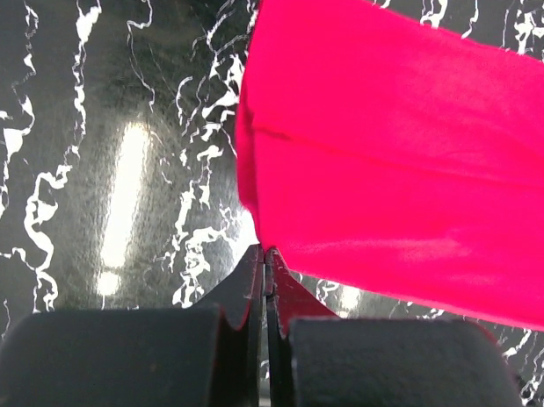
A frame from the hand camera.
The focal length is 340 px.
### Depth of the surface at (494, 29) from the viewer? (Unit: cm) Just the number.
33.3

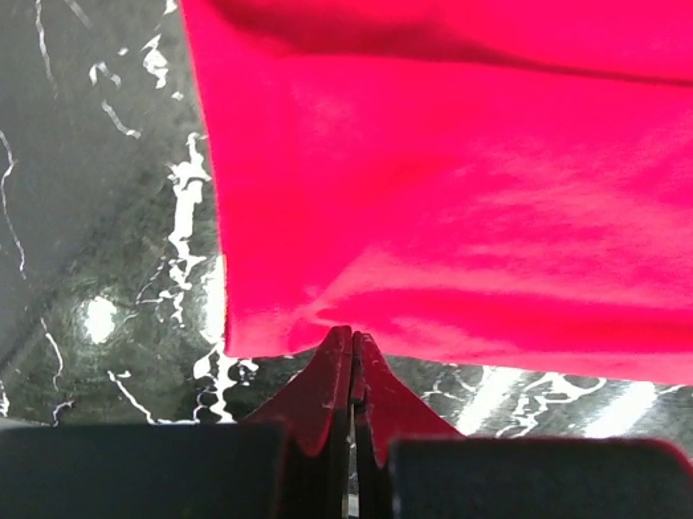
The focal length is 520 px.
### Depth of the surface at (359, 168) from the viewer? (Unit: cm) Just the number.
15.4

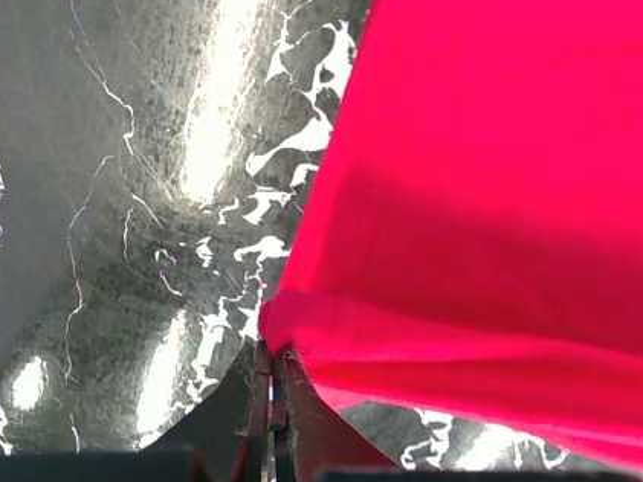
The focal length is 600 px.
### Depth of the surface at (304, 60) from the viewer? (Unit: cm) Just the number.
18.7

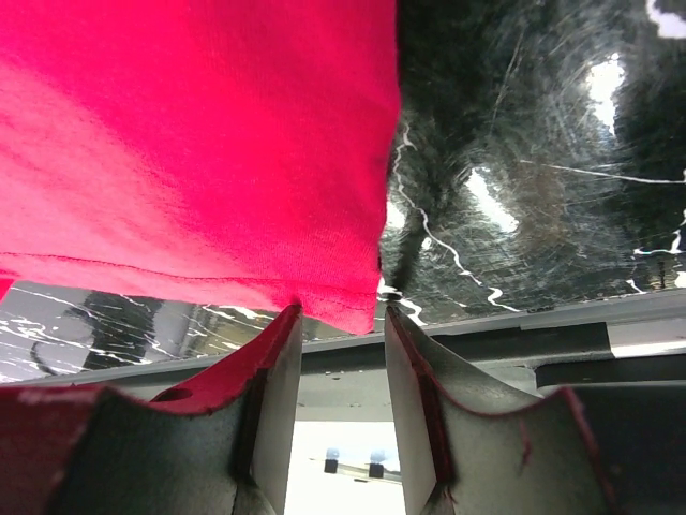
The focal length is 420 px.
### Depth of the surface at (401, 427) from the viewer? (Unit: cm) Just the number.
11.2

